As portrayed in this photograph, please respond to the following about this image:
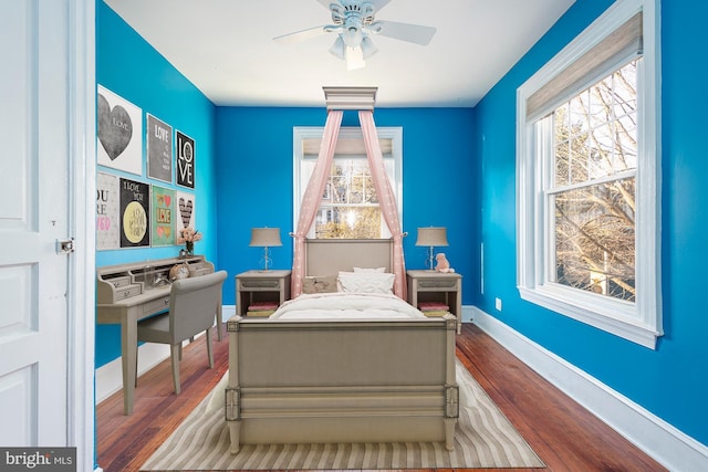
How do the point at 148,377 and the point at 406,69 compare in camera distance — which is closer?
the point at 148,377

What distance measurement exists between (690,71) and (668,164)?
0.49 m

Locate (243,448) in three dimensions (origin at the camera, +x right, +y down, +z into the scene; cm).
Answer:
(-66, 127, 225)

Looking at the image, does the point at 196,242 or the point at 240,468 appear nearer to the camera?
the point at 240,468

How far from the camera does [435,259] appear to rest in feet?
17.9

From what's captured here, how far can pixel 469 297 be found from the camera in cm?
546

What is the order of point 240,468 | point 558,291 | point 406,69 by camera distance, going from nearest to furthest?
1. point 240,468
2. point 558,291
3. point 406,69

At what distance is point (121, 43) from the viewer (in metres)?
3.23

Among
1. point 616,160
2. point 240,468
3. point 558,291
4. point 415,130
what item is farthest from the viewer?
point 415,130

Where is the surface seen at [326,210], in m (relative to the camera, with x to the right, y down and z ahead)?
(-0.39, -0.37, 5.49)

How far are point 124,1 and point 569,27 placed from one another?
11.8ft

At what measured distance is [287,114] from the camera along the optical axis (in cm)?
545

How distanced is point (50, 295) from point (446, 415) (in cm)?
207

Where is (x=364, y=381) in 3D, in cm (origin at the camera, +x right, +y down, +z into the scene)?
(6, 87, 225)

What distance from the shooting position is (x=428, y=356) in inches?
89.1

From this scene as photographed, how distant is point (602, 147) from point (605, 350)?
4.93 ft

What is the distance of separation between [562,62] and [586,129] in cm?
63

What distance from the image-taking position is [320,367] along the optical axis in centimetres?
225

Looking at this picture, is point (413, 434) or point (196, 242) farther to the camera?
point (196, 242)

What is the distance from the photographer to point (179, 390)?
3.10 metres

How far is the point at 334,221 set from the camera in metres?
5.50

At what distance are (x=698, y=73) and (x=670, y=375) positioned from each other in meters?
1.64

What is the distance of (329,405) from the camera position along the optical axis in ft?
7.32
